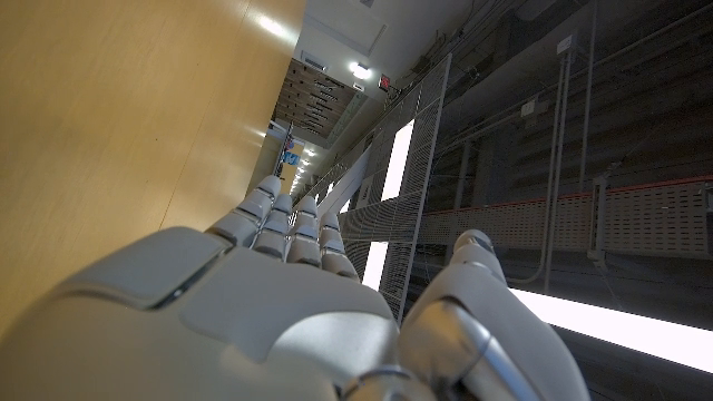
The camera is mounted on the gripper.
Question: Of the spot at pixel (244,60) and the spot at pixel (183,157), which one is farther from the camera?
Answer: Of the spot at pixel (183,157) and the spot at pixel (244,60), the one with the larger depth is the spot at pixel (244,60).

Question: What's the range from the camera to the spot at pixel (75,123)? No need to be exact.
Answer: In camera coordinates, the spot at pixel (75,123) has a depth of 7 in.

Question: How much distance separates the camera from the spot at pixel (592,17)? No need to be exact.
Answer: The distance between the camera and the spot at pixel (592,17) comes out to 81 in.

